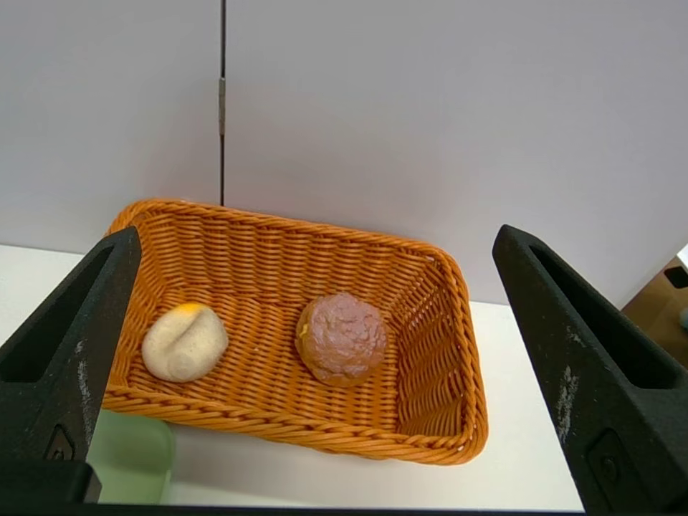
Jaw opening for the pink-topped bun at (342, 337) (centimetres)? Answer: 7.2cm.
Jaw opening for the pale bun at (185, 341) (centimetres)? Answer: 6.8cm.
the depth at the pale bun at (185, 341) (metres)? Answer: 0.360m.
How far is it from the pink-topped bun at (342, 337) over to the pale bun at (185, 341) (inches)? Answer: 4.8in.
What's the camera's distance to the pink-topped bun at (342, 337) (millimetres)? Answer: 356mm.
